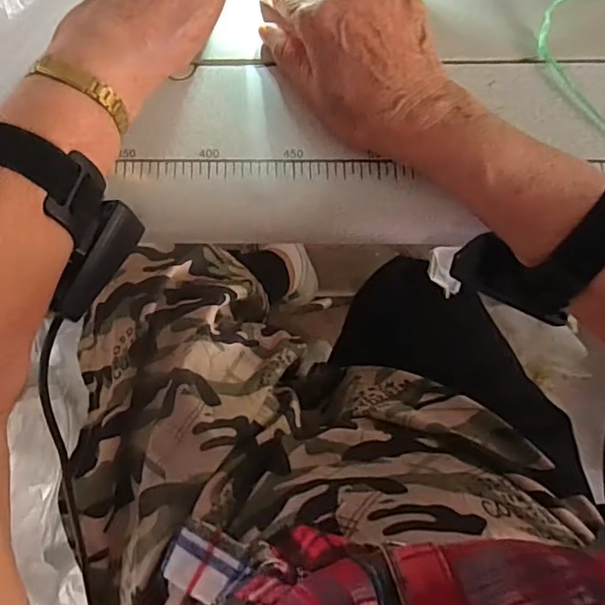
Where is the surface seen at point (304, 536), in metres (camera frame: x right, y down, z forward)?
(-0.001, 0.138, 0.342)

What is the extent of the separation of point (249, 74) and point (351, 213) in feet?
0.35

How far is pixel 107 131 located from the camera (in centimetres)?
24.3

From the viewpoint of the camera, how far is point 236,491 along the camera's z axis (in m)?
0.42

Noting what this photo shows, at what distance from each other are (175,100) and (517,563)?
298 millimetres

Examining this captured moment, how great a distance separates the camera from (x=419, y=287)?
590 millimetres

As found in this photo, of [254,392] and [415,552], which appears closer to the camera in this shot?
[415,552]

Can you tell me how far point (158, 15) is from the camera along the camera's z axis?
0.26 meters

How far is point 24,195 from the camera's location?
20.7cm

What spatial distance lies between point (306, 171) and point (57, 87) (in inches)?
5.71

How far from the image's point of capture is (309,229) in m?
0.33

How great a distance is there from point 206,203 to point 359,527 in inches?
8.78

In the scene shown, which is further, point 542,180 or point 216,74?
point 216,74

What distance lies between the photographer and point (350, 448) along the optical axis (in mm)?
447

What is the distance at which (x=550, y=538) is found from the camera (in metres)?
0.39

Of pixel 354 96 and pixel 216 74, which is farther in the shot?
pixel 216 74

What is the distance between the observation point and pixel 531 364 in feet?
2.97

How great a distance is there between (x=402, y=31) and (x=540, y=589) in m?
0.27

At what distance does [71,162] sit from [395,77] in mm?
171

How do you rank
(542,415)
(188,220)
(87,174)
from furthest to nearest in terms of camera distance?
(542,415) → (188,220) → (87,174)

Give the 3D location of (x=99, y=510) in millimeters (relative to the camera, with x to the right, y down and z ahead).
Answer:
(-167, 168, 442)

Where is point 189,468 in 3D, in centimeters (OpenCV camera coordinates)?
(-9.0, 12.6, 42.4)

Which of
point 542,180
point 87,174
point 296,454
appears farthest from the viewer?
point 296,454
